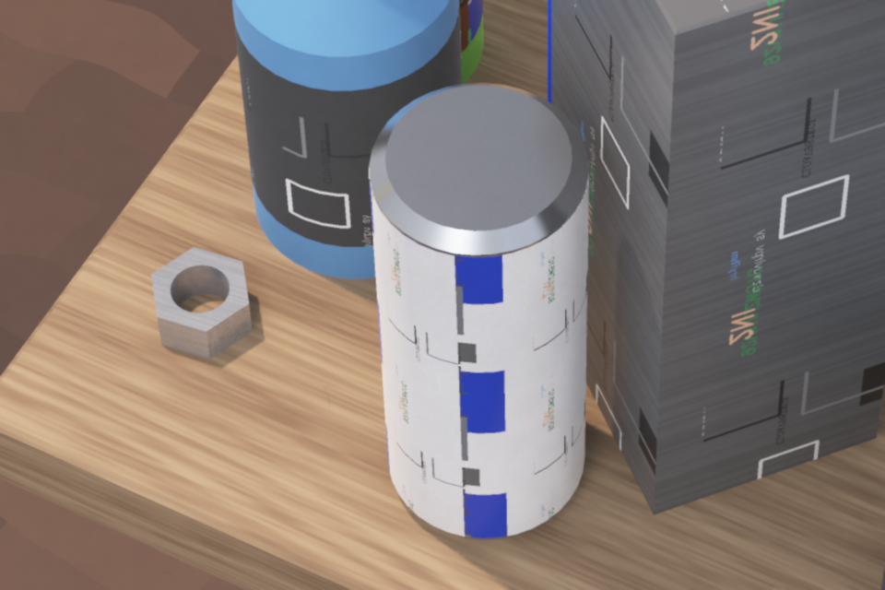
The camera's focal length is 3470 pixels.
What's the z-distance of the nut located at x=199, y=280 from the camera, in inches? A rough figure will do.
38

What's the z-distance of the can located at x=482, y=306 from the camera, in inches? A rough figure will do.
33

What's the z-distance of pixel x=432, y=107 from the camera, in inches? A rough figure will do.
33

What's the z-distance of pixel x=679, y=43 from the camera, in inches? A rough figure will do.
30

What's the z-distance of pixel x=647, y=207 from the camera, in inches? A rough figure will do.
33

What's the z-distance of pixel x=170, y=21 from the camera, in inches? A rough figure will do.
78

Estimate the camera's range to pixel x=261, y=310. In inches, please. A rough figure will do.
38

